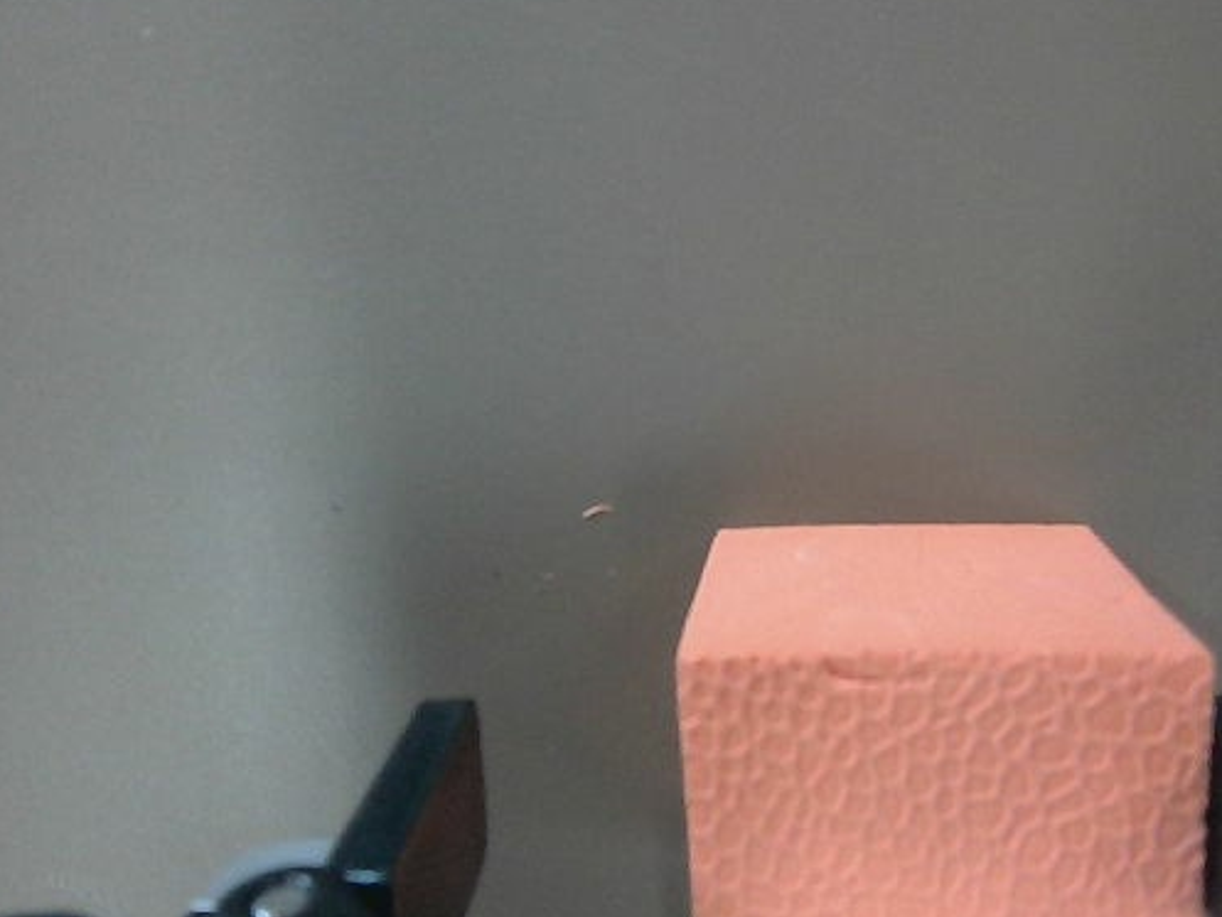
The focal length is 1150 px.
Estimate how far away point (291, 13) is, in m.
0.182
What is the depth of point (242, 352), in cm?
19.4
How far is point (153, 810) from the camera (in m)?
0.212
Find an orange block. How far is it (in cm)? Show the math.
Pixel: (947, 724)
Edge pixels: (687, 785), (1206, 785)
Apparent span = 1206 - 687 = 519 px
True span: about 5.9 cm
Depth = focal length * true span / apparent span = 1150 * 5.9 / 519 = 13.1 cm
